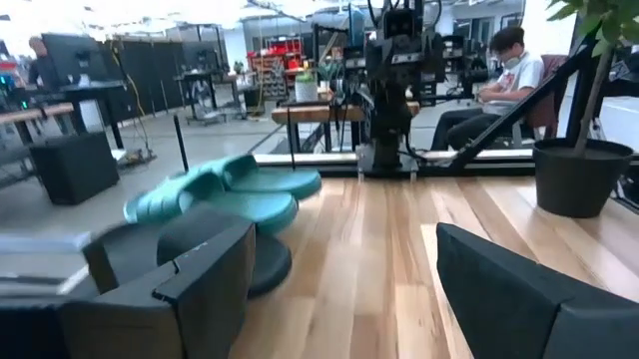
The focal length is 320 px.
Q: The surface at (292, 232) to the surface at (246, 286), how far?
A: about 42 cm
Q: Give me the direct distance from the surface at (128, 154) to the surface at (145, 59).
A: about 140 cm
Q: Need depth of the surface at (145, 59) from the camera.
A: about 454 cm
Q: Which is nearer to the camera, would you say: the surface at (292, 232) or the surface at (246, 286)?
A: the surface at (246, 286)
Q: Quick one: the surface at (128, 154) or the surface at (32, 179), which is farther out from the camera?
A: the surface at (128, 154)
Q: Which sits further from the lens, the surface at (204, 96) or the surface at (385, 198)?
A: the surface at (204, 96)
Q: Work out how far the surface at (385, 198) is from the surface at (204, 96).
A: about 546 cm
